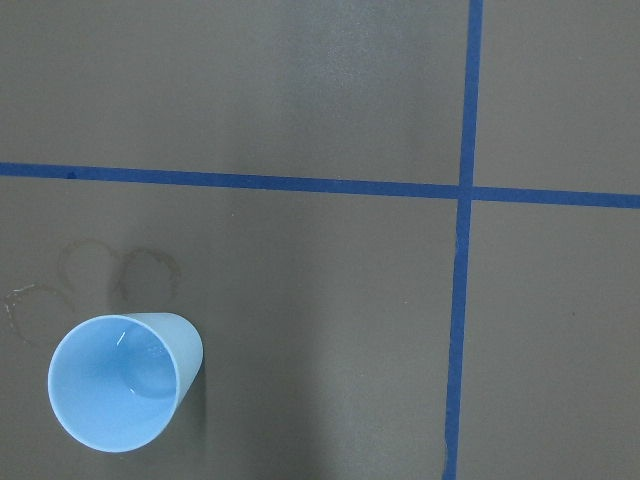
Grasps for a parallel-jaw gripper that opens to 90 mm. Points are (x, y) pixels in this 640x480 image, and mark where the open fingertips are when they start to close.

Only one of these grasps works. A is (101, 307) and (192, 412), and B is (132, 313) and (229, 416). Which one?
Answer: A

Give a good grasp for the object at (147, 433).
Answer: [[129, 300], [195, 402]]

